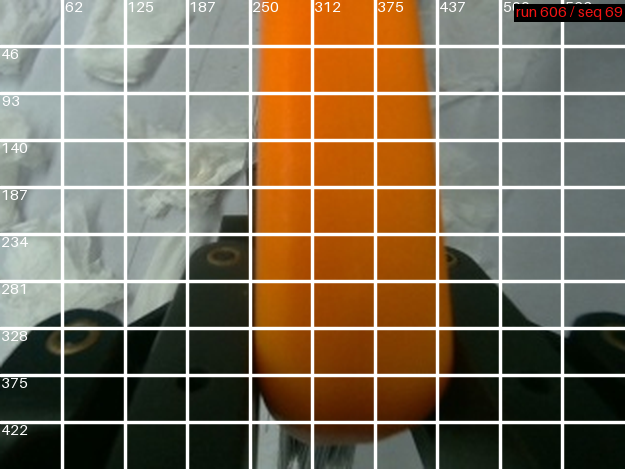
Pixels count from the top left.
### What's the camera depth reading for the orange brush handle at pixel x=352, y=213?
6.1cm

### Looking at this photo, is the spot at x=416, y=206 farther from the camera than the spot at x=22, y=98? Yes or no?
no

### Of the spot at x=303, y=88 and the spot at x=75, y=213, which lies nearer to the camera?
the spot at x=303, y=88

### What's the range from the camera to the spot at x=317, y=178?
6.3cm

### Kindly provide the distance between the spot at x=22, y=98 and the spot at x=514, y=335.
20.5cm

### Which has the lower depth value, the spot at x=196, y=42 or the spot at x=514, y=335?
the spot at x=514, y=335

